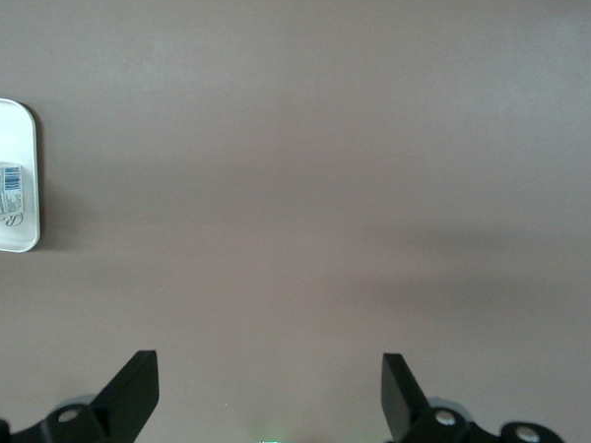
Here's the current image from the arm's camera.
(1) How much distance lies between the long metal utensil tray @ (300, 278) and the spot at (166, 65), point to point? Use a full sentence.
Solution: I can't tell, because I don't see any long metal utensil tray.
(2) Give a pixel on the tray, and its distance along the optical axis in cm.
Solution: (24, 174), 54.3 cm
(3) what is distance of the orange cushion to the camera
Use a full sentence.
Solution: I can't see the orange cushion here.
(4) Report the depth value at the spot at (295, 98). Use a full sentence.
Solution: Looking through the camera, the spot at (295, 98) is about 51.3 cm away.
